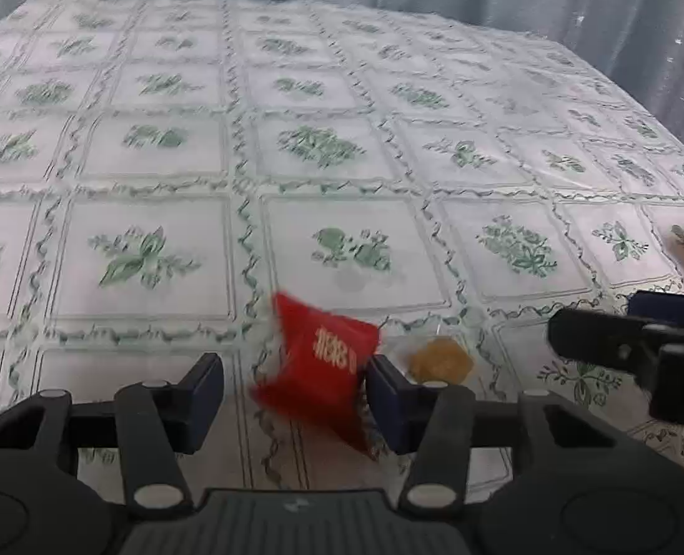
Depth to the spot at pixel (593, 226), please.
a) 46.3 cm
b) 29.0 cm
b)
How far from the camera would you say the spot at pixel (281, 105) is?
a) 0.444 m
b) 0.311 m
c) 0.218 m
b)
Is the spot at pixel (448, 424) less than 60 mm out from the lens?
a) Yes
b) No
b)
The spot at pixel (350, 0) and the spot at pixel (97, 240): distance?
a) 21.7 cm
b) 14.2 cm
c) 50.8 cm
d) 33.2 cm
c)
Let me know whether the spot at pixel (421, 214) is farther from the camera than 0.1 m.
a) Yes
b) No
a)
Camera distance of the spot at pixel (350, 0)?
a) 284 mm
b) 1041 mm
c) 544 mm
c)
